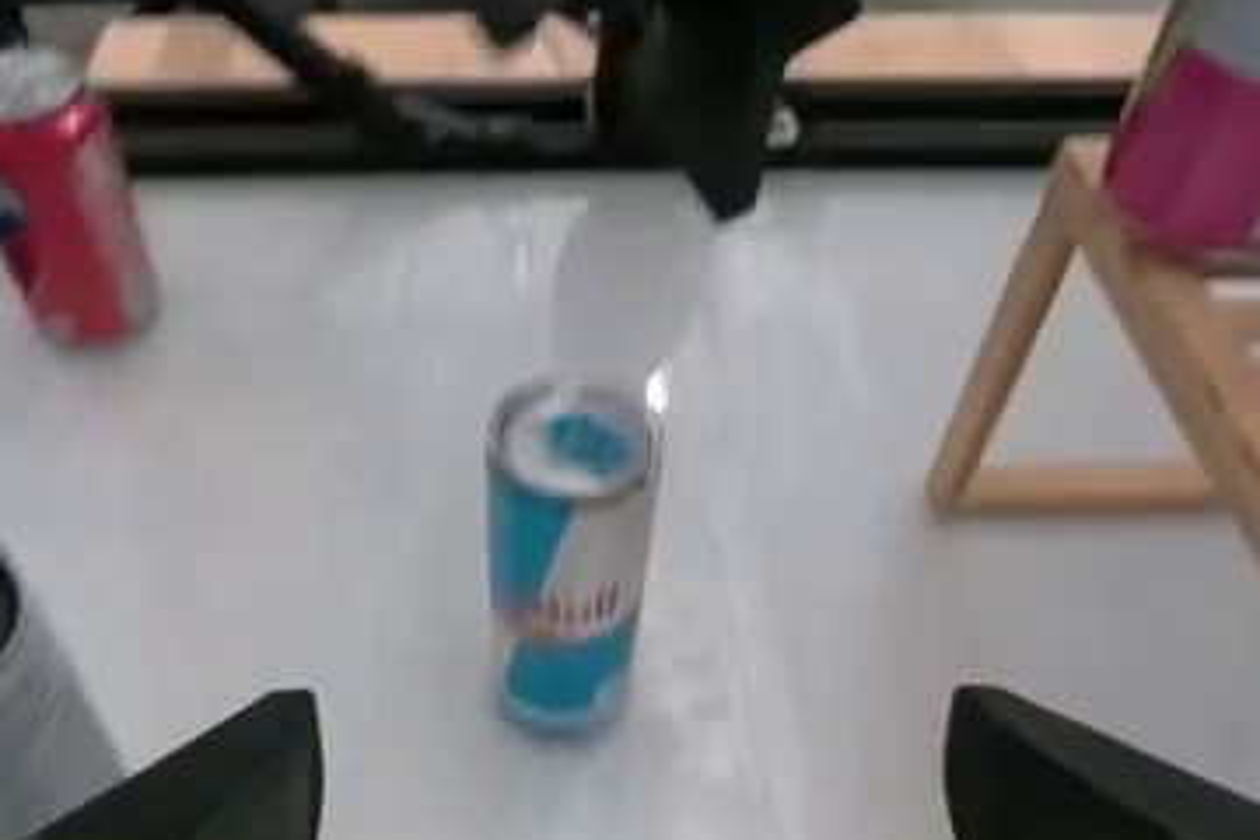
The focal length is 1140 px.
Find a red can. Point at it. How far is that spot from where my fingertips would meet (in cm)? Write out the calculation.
Where the fingertips would meet: pixel (640, 759), depth ≈ 10.9 cm
Red can: pixel (54, 201), depth ≈ 48.1 cm
Forward = object depth - fingertip depth = 48.1 - 10.9 = 37.2 cm
Right of the fingertips ≈ -21.4 cm
Down from the fingertips ≈ -17.4 cm
Straight-line distance = sqrt(forward^2 + right^2 + down^2) = sqrt(37.2^2 + (-21.4)^2 + (-17.4)^2) = 46.3 cm
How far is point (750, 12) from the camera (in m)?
0.30
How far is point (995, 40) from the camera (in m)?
0.75
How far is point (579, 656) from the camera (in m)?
0.38
